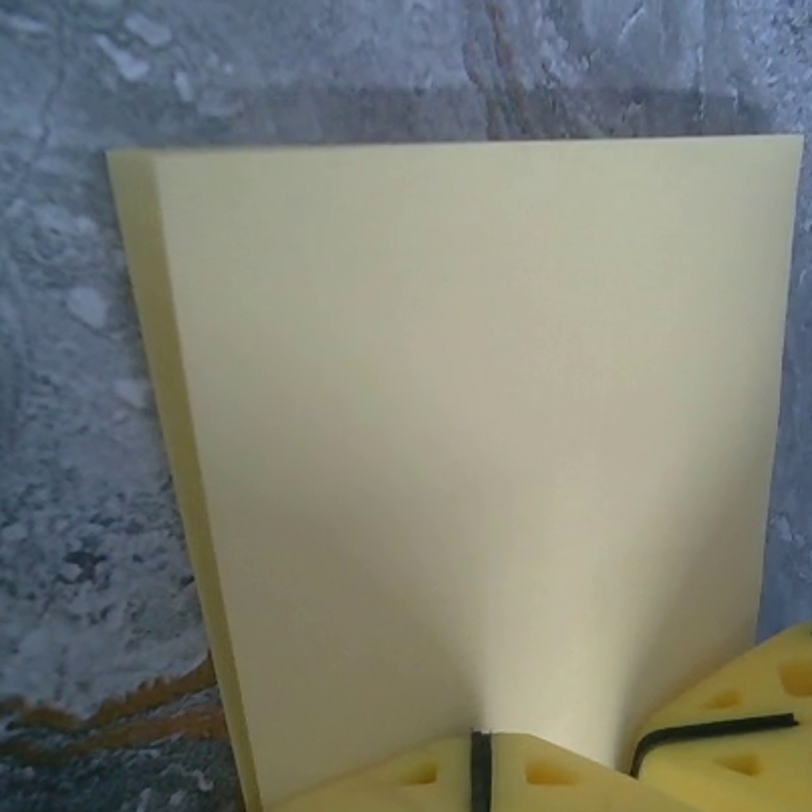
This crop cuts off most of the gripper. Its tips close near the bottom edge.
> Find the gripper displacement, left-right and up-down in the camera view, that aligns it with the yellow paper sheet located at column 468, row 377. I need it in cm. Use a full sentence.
Relative to where the gripper currently aims, the yellow paper sheet lies 0.1 cm to the left and 5.2 cm up.
